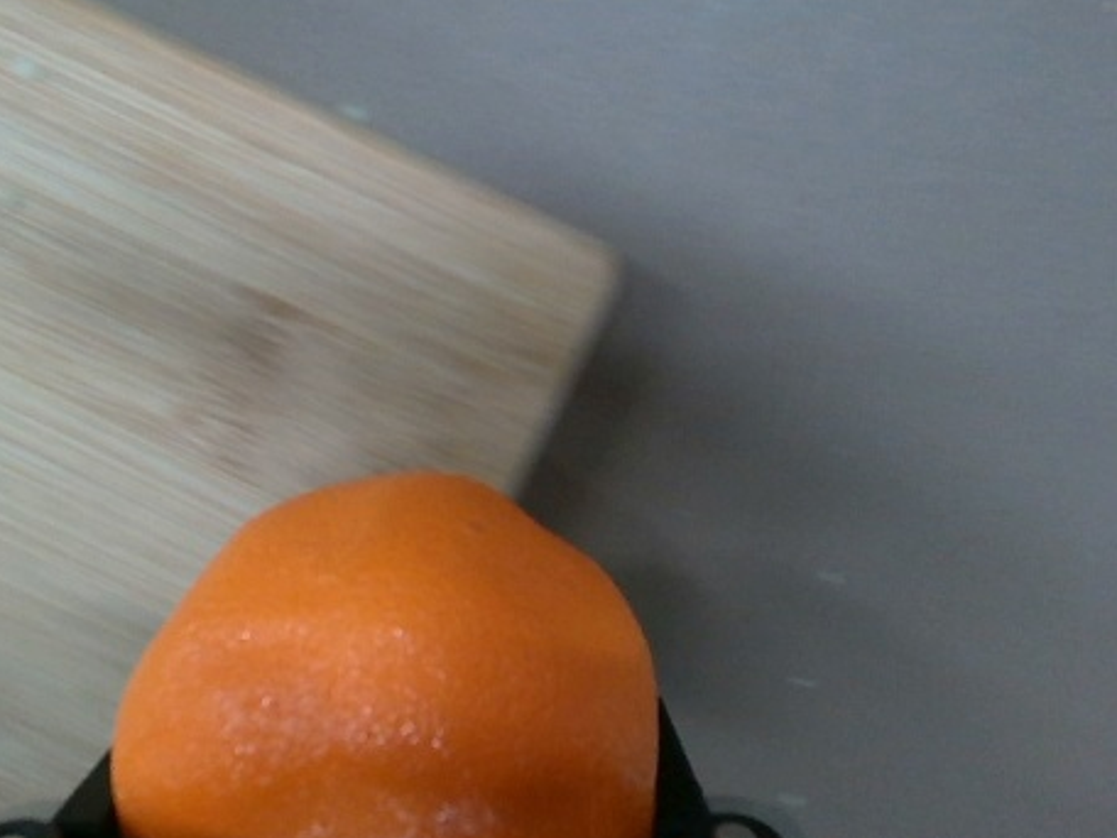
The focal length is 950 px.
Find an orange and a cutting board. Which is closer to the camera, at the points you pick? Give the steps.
Orange: pixel (388, 733), depth ≈ 11.2 cm
Cutting board: pixel (40, 297), depth ≈ 18.6 cm
Comparison: 11.2 < 18.6
Answer: orange
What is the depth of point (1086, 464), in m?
0.186
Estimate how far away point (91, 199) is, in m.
0.181
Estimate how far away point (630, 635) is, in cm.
14.0
